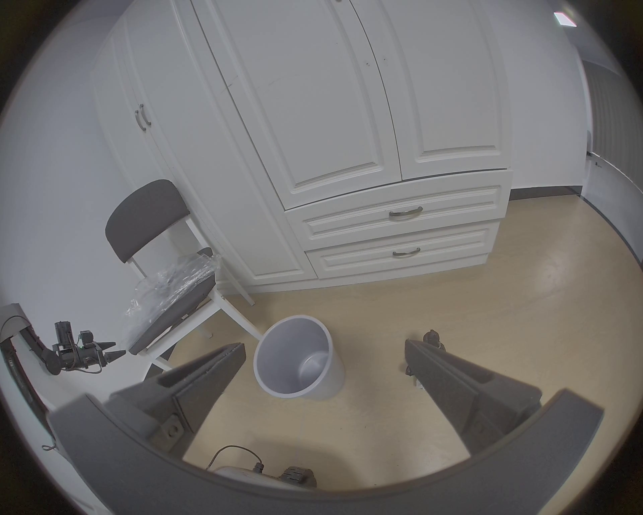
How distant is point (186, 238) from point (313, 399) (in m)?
0.92

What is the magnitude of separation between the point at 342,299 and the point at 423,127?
2.323ft

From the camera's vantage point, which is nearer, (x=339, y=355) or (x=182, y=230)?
(x=339, y=355)

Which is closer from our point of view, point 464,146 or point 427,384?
point 427,384

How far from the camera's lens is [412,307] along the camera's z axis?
24.70 inches

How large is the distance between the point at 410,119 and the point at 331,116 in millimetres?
211

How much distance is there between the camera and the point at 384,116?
359 millimetres

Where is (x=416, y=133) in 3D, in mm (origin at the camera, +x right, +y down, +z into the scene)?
(258, -335, 371)

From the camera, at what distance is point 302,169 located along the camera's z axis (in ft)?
1.61

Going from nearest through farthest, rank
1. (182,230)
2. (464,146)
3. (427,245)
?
(464,146), (427,245), (182,230)

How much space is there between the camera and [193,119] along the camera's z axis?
389 mm

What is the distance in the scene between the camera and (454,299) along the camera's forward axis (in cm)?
57.7

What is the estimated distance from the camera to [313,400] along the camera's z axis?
48.7 cm

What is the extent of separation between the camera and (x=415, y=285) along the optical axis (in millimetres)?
698

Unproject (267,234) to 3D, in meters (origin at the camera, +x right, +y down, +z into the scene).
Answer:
(-0.216, -0.093, 0.682)

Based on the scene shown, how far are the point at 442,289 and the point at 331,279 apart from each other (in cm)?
49.8

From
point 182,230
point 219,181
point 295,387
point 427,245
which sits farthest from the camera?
point 182,230

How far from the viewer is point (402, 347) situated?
0.53 meters

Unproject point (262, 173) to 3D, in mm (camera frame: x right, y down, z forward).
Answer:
(-189, -271, 512)

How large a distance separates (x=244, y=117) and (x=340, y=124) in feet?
0.92

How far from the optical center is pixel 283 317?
32.12 inches

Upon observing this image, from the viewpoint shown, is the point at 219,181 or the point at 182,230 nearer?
the point at 219,181

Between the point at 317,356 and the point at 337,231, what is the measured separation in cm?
46.8
